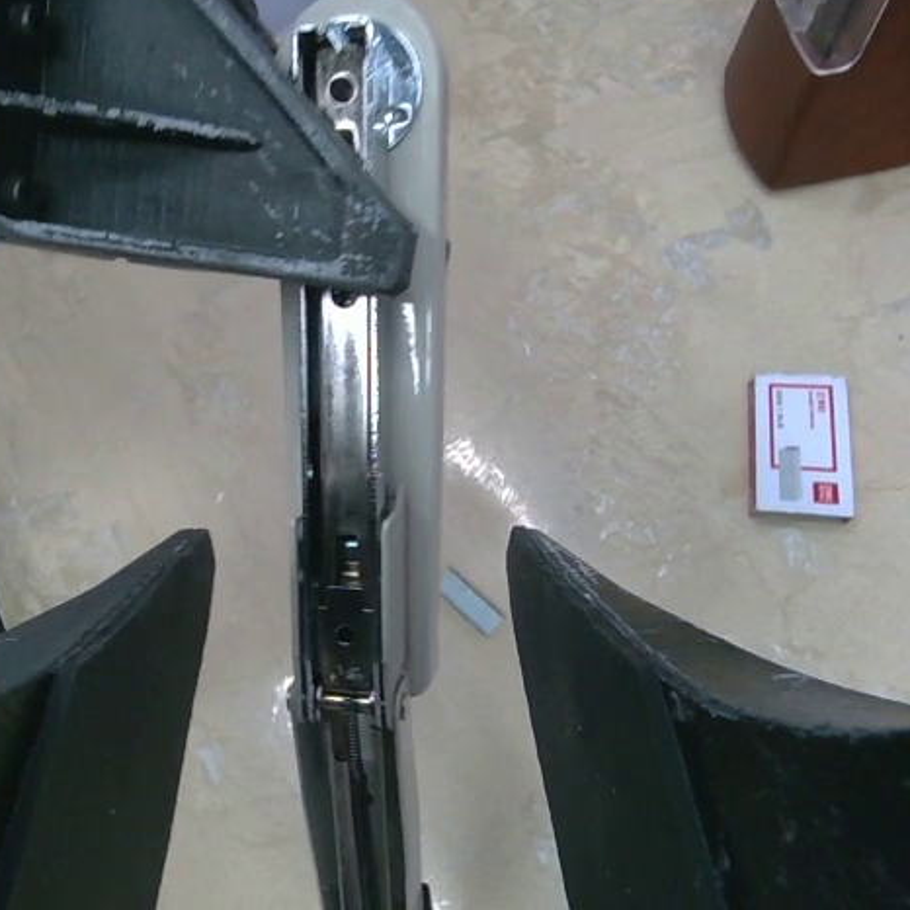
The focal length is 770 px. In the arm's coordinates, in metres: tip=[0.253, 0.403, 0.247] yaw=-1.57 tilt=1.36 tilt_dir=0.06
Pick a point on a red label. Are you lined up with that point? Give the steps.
Red label: at (825, 491)
Spot straight below the gripper: (364, 553)
Error right in the image ≈ 0.150 m
Error up in the image ≈ 0.084 m
Image right, in the arm's axes = (cos(yaw), sin(yaw)) = (cos(-1.57), sin(-1.57)) = (0.001, -1.000)
Image up, in the arm's axes = (-sin(yaw), cos(yaw)) = (1.000, 0.001)
Move = error right × image right + error up × image up = 0.150 × (0.001, -1.000) + 0.084 × (1.000, 0.001) = (0.084, -0.150) m
New position = tip + move = (0.253, 0.403) + (0.084, -0.150) = (0.337, 0.253) m
Length of the move = √(0.084² + (-0.150)²) = 0.172 m
Lined up (within 0.02 m)? 0.172 ≥ 0.02, so no
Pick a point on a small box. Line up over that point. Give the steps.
Small box: at (799, 413)
Spot straight below the gripper: (364, 553)
Error right in the image ≈ 0.148 m
Error up in the image ≈ 0.122 m
Image right, in the arm's axes = (cos(yaw), sin(yaw)) = (cos(-1.57), sin(-1.57)) = (0.001, -1.000)
Image up, in the arm's axes = (-sin(yaw), cos(yaw)) = (1.000, 0.001)
Move = error right × image right + error up × image up = 0.148 × (0.001, -1.000) + 0.122 × (1.000, 0.001) = (0.122, -0.148) m
New position = tip + move = (0.253, 0.403) + (0.122, -0.148) = (0.375, 0.255) m
Length of the move = √(0.122² + (-0.148)²) = 0.192 m
Lined up to begin with (within 0.02 m)? 0.192 ≥ 0.02, so no
